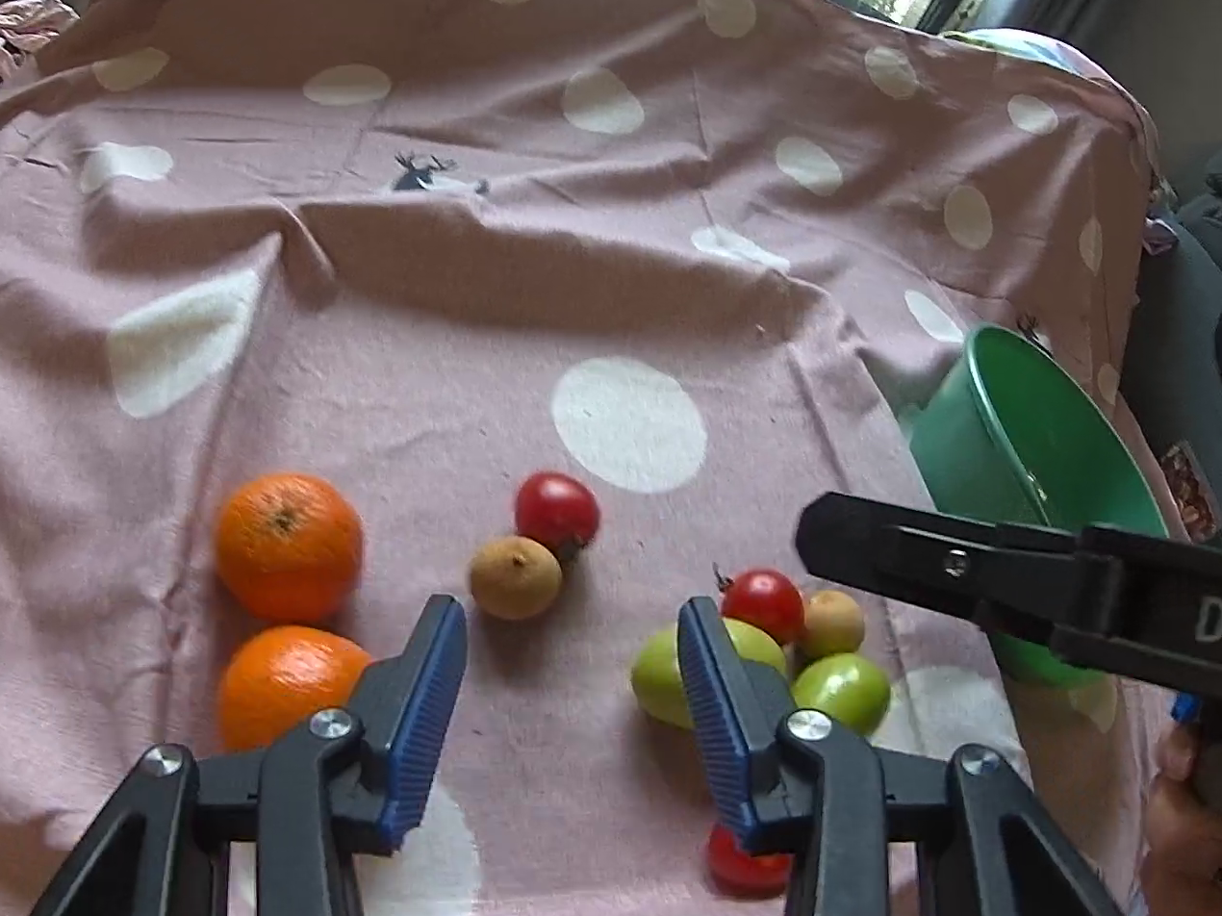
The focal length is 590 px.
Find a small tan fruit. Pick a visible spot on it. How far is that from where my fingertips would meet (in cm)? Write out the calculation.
Where the fingertips would meet: at (580, 618), depth: about 13.1 cm
Small tan fruit: at (512, 574), depth: about 16.5 cm
Forward = object depth - fingertip depth = 16.5 - 13.1 = 3.4 cm
Right of the fingertips: about -1.9 cm
Down from the fingertips: about -0.3 cm
Distance = sqrt(forward^2 + right^2 + down^2) = sqrt(3.4^2 + (-1.9)^2 + (-0.3)^2) = 3.9 cm
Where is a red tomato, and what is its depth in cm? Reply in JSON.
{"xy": [758, 597], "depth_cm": 18.4}
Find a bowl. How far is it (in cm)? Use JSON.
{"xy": [977, 436], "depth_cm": 20.6}
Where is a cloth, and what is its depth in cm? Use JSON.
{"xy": [694, 222], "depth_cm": 37.0}
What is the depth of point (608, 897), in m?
0.133
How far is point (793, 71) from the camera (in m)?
0.457
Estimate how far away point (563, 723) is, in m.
0.165
